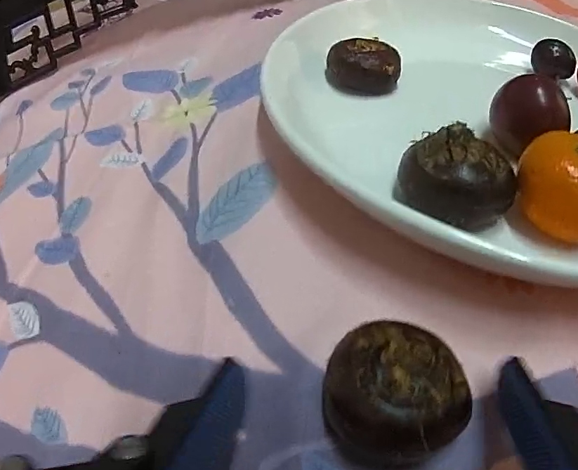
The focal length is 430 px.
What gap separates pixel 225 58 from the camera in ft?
0.892

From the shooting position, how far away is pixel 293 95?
191mm

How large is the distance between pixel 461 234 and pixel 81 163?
195 millimetres

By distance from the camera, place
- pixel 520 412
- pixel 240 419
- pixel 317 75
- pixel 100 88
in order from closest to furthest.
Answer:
pixel 520 412 < pixel 240 419 < pixel 317 75 < pixel 100 88

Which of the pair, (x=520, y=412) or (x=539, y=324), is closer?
(x=520, y=412)

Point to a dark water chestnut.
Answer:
[396,393]

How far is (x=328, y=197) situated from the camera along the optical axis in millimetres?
173

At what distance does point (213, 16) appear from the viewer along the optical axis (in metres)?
0.348

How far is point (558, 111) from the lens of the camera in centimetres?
15.5

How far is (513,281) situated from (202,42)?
0.273 m

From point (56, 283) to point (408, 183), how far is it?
0.148 meters

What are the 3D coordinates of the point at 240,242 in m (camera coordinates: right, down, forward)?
(-0.019, 0.003, 0.164)

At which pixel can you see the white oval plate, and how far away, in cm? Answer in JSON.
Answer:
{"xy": [356, 135], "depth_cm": 19.5}

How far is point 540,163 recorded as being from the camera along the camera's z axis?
13.1 centimetres

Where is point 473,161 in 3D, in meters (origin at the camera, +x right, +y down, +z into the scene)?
(0.063, -0.026, 0.139)

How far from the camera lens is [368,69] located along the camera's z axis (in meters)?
0.207

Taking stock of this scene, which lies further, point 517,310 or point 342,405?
point 517,310

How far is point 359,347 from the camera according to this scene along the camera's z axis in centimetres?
10.8

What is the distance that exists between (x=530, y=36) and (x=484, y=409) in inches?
10.49
